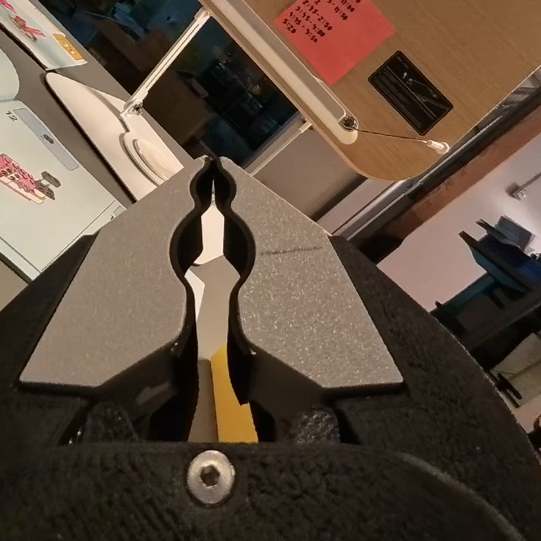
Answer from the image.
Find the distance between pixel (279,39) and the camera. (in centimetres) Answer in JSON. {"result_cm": 32.0}
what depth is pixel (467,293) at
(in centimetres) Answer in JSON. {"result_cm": 249.5}
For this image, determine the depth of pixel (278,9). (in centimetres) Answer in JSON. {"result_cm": 32.4}
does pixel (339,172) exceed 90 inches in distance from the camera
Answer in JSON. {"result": true}
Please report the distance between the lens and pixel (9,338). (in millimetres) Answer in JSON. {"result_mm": 70}
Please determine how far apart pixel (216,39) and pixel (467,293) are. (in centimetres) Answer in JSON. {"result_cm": 346.1}
